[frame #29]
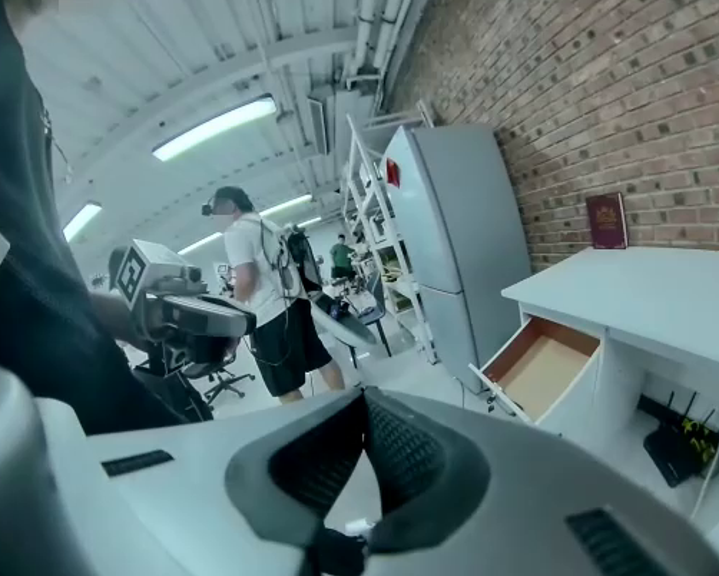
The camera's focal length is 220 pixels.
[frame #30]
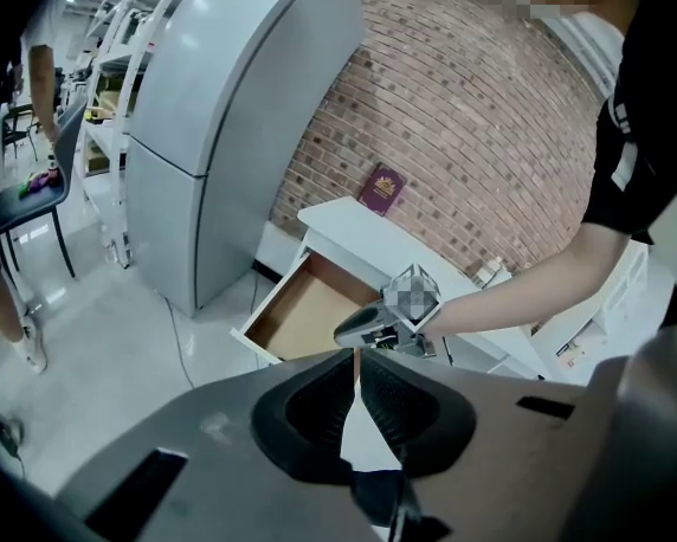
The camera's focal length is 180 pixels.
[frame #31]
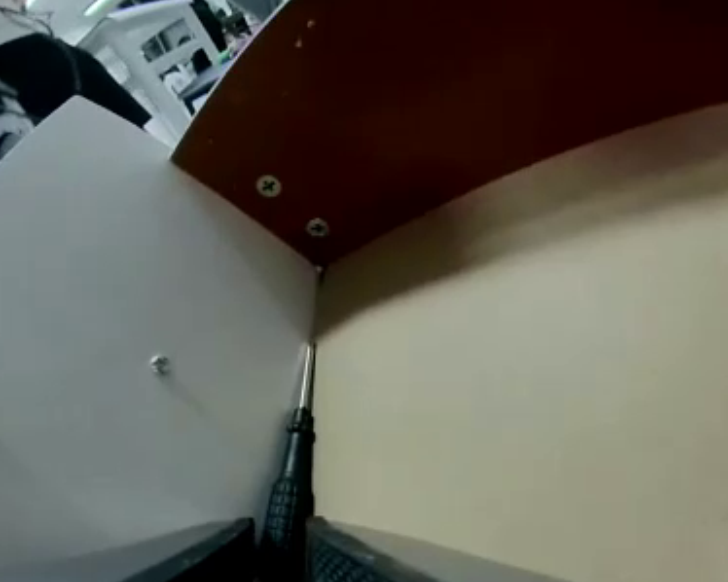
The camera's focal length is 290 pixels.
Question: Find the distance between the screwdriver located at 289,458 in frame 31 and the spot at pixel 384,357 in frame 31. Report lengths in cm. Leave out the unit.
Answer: 6

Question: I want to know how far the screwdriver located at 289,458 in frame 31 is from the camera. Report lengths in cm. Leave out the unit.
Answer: 11

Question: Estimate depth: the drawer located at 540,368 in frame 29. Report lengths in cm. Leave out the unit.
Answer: 58

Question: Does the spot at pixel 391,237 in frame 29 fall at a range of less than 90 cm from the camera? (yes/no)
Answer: No

